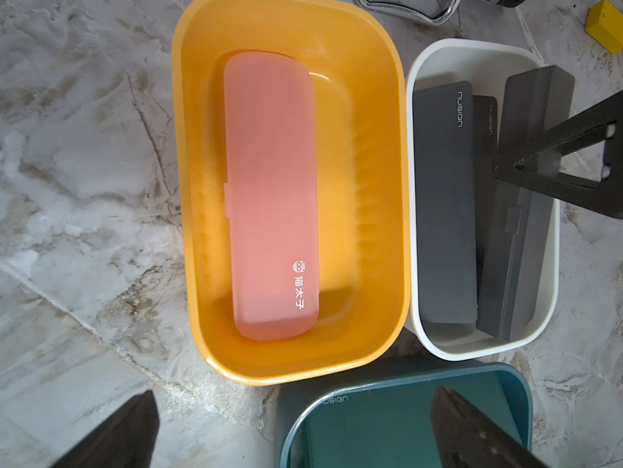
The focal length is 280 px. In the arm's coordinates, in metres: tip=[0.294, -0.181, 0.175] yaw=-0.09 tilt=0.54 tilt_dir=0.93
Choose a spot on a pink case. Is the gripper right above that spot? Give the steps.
Pink case: pixel (272, 214)
Where the gripper would land: (242, 310)
Offset right in the image ≈ 0.024 m
Offset up in the image ≈ 0.071 m
Image right, in the arm's axes = (cos(yaw), sin(yaw)) = (cos(-0.09), sin(-0.09)) = (0.996, -0.090)
Image up, in the arm's axes = (-sin(yaw), cos(yaw)) = (0.090, 0.996)
Move = offset right × image right + offset up × image up = 0.024 × (0.996, -0.090) + 0.071 × (0.090, 0.996) = (0.030, 0.069) m
New position = tip + move = (0.294, -0.181) + (0.030, 0.069) = (0.324, -0.112) m
Length of the move = √(0.030² + 0.069²) = 0.075 m
Lined up (within 0.02 m)? 0.075 ≥ 0.02, so no
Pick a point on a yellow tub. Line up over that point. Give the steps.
Yellow tub: pixel (323, 32)
Where the gripper would land: (242, 310)
Offset right in the image ≈ 0.057 m
Offset up in the image ≈ 0.199 m
Image right, in the arm's axes = (cos(yaw), sin(yaw)) = (cos(-0.09), sin(-0.09)) = (0.996, -0.090)
Image up, in the arm's axes = (-sin(yaw), cos(yaw)) = (0.090, 0.996)
Move = offset right × image right + offset up × image up = 0.057 × (0.996, -0.090) + 0.199 × (0.090, 0.996) = (0.075, 0.193) m
New position = tip + move = (0.294, -0.181) + (0.075, 0.193) = (0.369, 0.012) m
Length of the move = √(0.075² + 0.193²) = 0.207 m
Lined up before the move (within 0.02 m)? 0.207 ≥ 0.02, so no
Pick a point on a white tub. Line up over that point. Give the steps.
White tub: pixel (453, 60)
Where the gripper would land: (242, 310)
Offset right in the image ≈ 0.172 m
Offset up in the image ≈ 0.193 m
Image right, in the arm's axes = (cos(yaw), sin(yaw)) = (cos(-0.09), sin(-0.09)) = (0.996, -0.090)
Image up, in the arm's axes = (-sin(yaw), cos(yaw)) = (0.090, 0.996)
Move = offset right × image right + offset up × image up = 0.172 × (0.996, -0.090) + 0.193 × (0.090, 0.996) = (0.189, 0.177) m
New position = tip + move = (0.294, -0.181) + (0.189, 0.177) = (0.483, -0.004) m
Length of the move = √(0.189² + 0.177²) = 0.259 m
Lined up before the move (within 0.02 m)? 0.259 ≥ 0.02, so no
